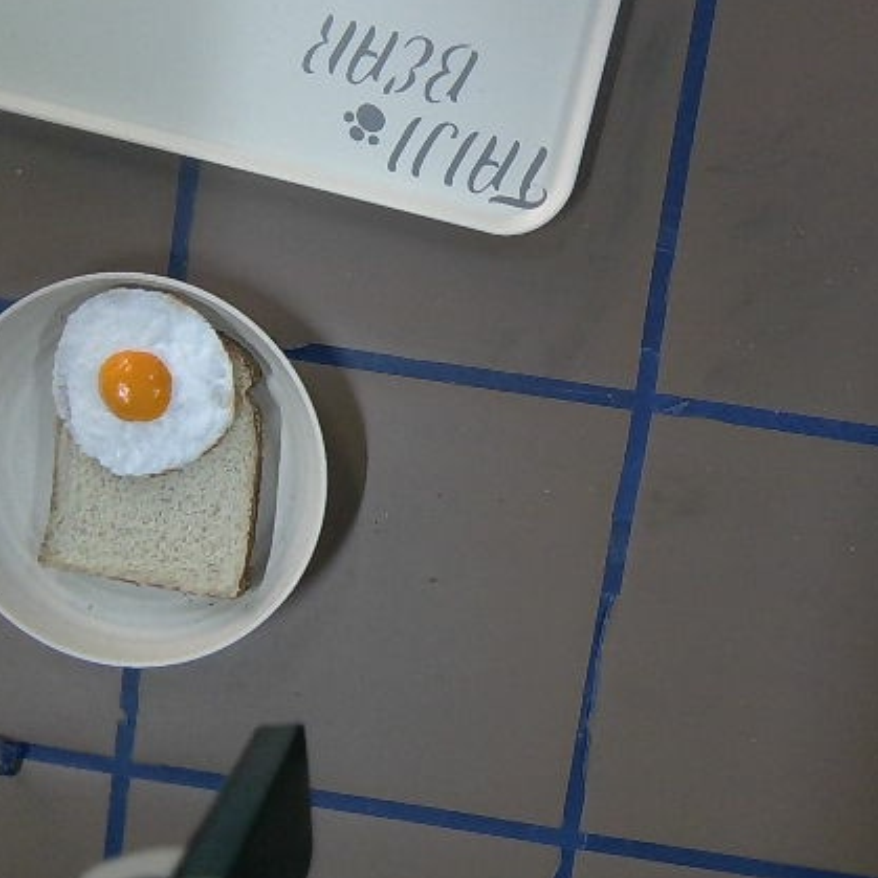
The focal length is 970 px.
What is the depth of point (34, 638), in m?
0.522
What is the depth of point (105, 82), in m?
0.488
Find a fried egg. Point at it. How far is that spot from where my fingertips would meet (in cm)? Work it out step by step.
Where the fingertips would meet: pixel (599, 747), depth ≈ 16.0 cm
Fried egg: pixel (141, 374), depth ≈ 47.2 cm
Forward = object depth − fingertip depth = 47.2 − 16.0 = 31.2 cm
Right of the fingertips ≈ -20.2 cm
Down from the fingertips ≈ -6.5 cm
Distance = √(forward² + right² + down²) = √(31.2² + (-20.2)² + (-6.5)²) = 37.7 cm
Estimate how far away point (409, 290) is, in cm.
49.6
